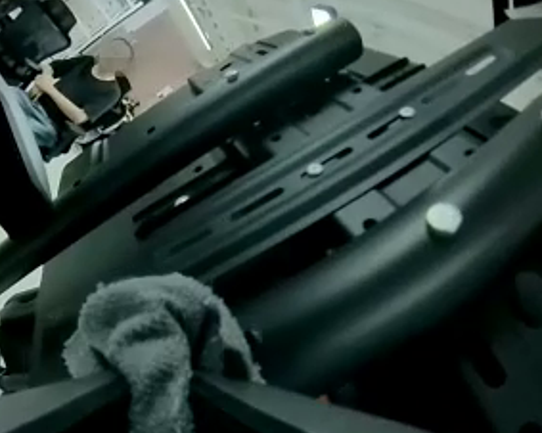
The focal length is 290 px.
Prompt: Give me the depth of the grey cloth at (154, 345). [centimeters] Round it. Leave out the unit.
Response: 9

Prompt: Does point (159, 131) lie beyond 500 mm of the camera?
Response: no

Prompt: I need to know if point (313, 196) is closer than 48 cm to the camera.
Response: yes

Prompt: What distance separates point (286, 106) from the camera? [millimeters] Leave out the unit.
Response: 281

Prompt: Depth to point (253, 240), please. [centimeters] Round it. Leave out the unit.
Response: 20

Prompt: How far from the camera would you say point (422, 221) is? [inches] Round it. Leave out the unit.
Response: 5

